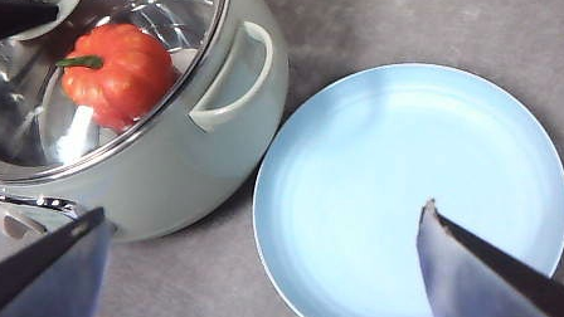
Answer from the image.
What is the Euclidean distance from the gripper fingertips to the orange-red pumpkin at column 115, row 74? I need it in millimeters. My estimate: 293mm.
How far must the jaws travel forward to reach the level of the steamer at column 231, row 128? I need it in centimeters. Close to 22.5cm.
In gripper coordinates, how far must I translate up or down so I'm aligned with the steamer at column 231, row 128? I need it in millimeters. Move the gripper 71mm down.
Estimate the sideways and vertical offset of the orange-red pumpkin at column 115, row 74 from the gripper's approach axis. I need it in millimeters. It's 105mm left and 48mm down.
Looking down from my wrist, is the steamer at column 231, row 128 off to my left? Yes.
